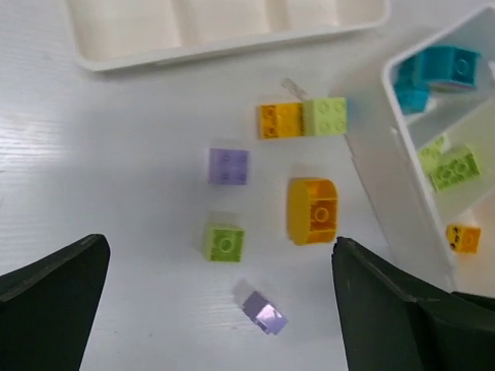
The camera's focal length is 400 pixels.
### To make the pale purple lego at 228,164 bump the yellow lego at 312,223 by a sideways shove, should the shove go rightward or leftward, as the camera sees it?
Rightward.

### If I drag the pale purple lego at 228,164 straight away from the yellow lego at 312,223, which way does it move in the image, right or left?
Left.

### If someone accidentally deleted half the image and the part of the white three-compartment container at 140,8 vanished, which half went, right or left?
Left.

